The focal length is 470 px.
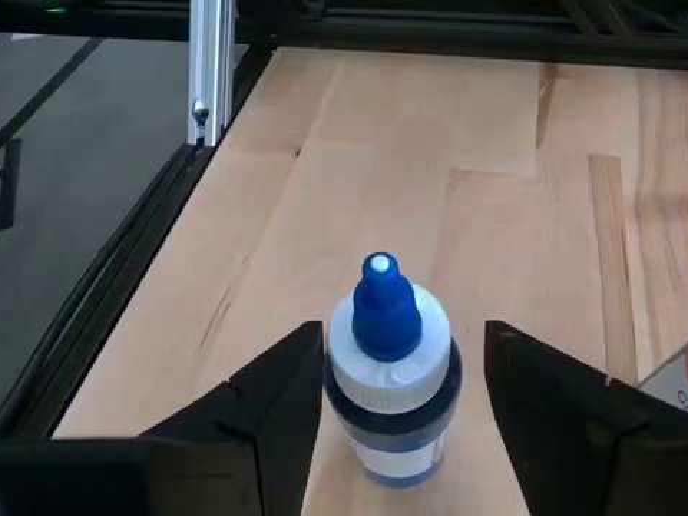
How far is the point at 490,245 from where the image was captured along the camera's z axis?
0.717ft

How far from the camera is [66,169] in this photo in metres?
1.548

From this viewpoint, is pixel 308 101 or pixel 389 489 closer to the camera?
pixel 389 489

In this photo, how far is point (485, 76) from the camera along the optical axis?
0.957 feet

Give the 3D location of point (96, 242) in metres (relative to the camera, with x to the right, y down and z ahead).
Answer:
(-0.699, -0.043, 1.338)

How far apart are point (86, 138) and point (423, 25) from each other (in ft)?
5.404

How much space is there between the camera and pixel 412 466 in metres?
0.133

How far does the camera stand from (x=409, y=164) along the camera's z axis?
25.6 cm

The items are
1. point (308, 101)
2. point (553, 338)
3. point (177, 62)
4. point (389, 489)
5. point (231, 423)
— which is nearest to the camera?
point (231, 423)

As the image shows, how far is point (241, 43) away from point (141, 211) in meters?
0.159

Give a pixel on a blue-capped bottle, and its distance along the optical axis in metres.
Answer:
[386, 370], 0.094 metres

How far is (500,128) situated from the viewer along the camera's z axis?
0.865ft

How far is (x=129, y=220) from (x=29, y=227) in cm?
142.1

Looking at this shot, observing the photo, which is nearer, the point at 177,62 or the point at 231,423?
the point at 231,423

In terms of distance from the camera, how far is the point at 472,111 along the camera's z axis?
27.5 cm

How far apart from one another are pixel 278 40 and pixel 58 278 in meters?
1.211

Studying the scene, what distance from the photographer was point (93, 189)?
147.0cm

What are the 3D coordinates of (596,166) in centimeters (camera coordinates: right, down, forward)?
(13.4, -4.8, 23.8)
